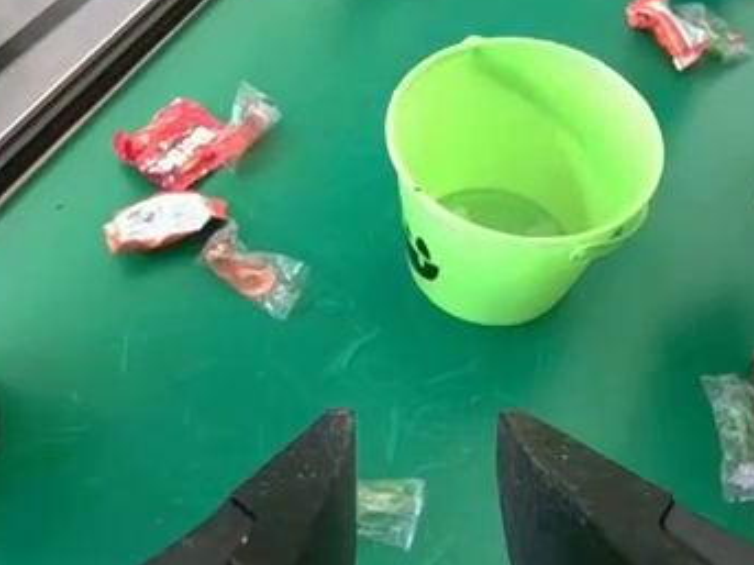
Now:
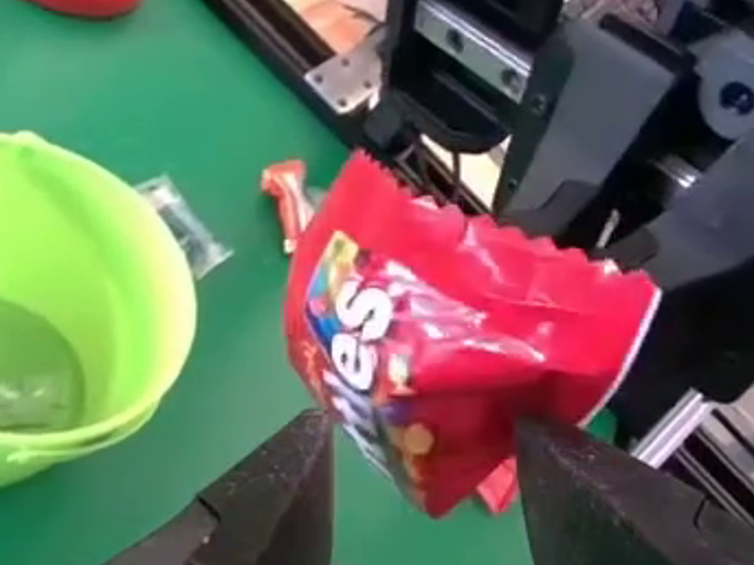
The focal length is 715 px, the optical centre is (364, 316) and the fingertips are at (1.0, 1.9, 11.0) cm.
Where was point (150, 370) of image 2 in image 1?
[630, 184]
